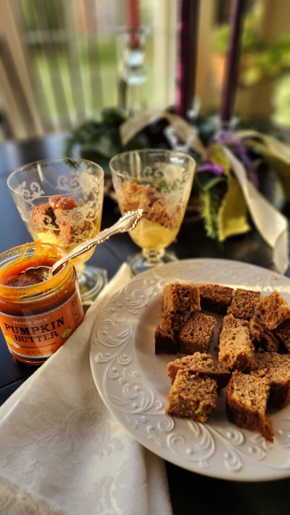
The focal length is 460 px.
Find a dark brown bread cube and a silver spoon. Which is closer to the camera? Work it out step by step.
Dark brown bread cube: at (249, 404), depth: about 35.0 cm
Silver spoon: at (88, 245), depth: about 40.8 cm
Compare the depths: 35.0 < 40.8
Closer: dark brown bread cube
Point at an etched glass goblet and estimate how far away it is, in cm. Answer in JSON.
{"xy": [63, 209], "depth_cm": 42.9}
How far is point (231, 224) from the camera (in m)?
0.573
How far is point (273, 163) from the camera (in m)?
0.602
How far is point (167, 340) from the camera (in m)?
0.410
